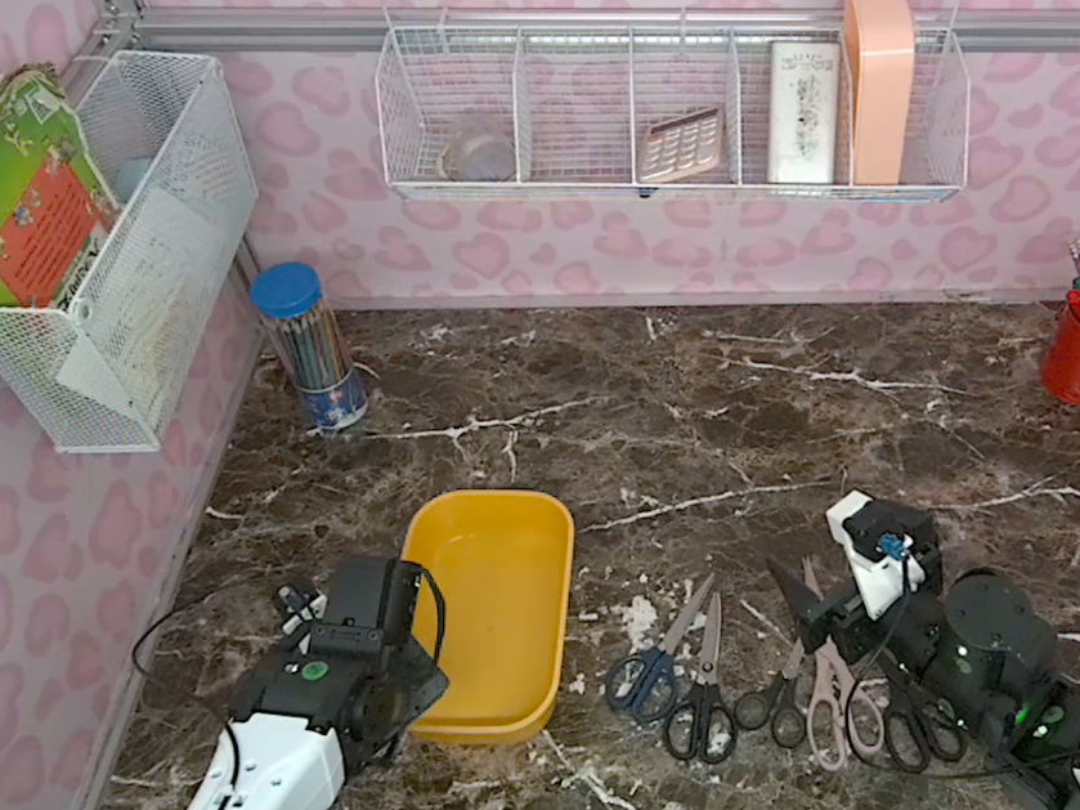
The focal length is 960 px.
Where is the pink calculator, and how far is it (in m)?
(681, 146), 0.960 m
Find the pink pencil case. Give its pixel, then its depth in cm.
(881, 12), 83.6 cm
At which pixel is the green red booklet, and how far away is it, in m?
(16, 205), 0.730 m
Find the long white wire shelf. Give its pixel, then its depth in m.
(550, 93), 1.024 m
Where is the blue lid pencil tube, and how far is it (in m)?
(334, 393), 1.081 m
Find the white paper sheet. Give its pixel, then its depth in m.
(153, 294), 0.860 m
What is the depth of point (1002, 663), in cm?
62.0
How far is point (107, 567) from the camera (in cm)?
95.7
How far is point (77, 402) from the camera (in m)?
0.811
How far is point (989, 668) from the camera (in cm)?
62.8
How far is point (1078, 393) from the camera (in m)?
1.143
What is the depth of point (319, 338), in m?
1.013
